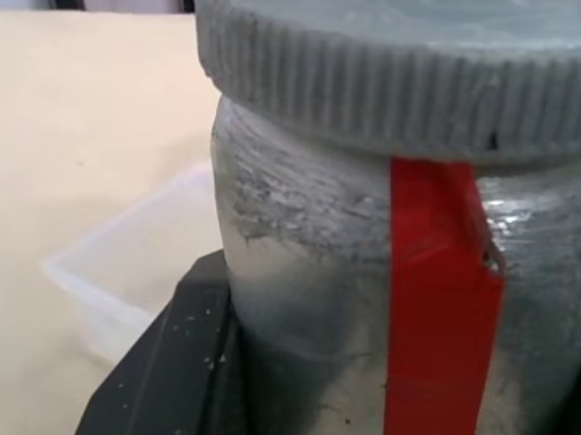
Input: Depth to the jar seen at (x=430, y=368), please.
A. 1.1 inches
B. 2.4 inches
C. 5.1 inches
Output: B
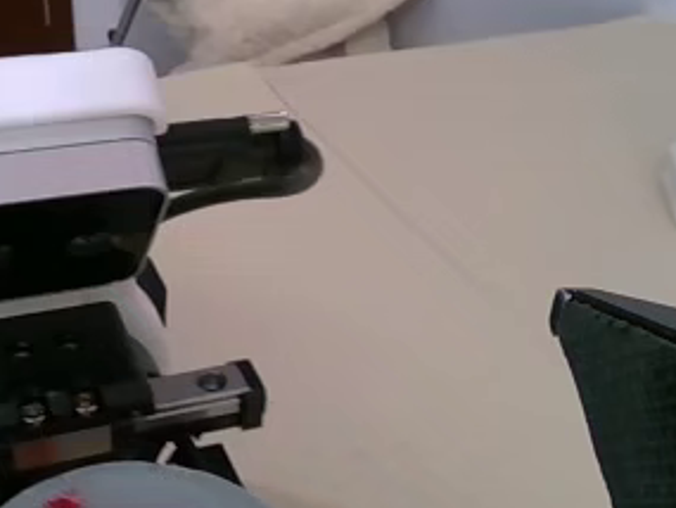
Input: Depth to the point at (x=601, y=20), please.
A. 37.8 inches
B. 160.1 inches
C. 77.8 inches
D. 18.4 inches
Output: A
